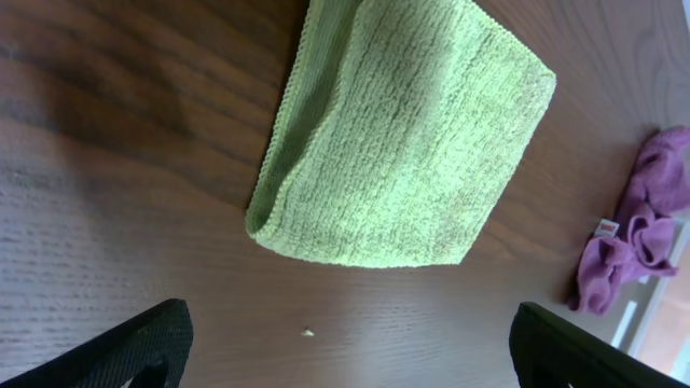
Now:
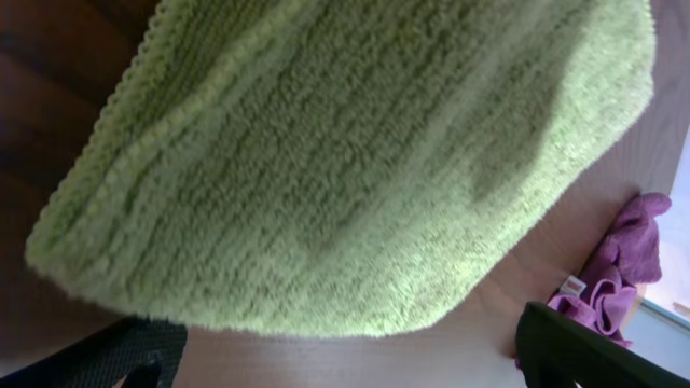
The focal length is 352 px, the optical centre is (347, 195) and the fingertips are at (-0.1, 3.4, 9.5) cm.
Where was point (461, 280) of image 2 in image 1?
[468, 226]
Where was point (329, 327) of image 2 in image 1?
[383, 260]
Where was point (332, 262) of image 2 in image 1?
[376, 221]
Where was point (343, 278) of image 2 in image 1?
[384, 230]
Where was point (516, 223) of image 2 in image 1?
[493, 179]
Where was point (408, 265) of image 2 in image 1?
[423, 219]
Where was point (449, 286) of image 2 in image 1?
[459, 230]
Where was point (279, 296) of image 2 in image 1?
[352, 242]
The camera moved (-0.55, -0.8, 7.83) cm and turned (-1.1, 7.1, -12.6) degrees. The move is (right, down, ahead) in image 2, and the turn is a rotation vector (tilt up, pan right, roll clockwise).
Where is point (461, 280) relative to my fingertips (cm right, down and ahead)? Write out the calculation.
Match in image 1: (468, 226)
Lens distortion: small
With the camera's turn undone = (468, 226) rotated by (1.1, -7.1, 12.6) degrees = (413, 238)
Disparity in x = 413 - 461 = -48 px
Pixels from centre = 413 - 347 = 66 px
Depth = (focal length · move right - pixels from centre · move ahead) / disparity = (352 · (-0.55) - 66 · 7.83) / (-48) = (-193.6 - 516.78) / (-48) = -710.38 / (-48) = 14.8 cm
Right of the camera = (x - centre x) · depth / focal length = (461 - 347) · 14.8 / 352 = 4.8 cm
Down from the camera = (y - centre y) · depth / focal length = (280 - 195) · 14.8 / 352 = 3.6 cm
From the fingertips = (right, down, depth) - fingertips = (4.8, 3.6, 14.8) - (-0.1, 3.4, 9.5) = (4.9, 0.2, 5.3) cm
Between the fingers? no
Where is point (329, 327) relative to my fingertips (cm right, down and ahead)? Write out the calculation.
Match in image 1: (383, 260)
Lens distortion: small
With the camera's turn undone = (383, 260) rotated by (1.1, -7.1, 12.6) degrees = (325, 254)
Disparity in y = 254 - 327 = -73 px
Pixels from centre = 254 - 195 = 59 px
Depth = (focal length · move down - pixels from centre · move ahead) / disparity = (352 · (-0.8) - 59 · 7.83) / (-73) = (-281.6 - 461.97) / (-73) = -743.57 / (-73) = 10.2 cm
Right of the camera = (x - centre x) · depth / focal length = (329 - 347) · 10.2 / 352 = -0.5 cm
Down from the camera = (y - centre y) · depth / focal length = (327 - 195) · 10.2 / 352 = 3.8 cm
From the fingertips = (right, down, depth) - fingertips = (-0.5, 3.8, 10.2) - (-0.1, 3.4, 9.5) = (-0.4, 0.4, 0.7) cm
Between the fingers? yes
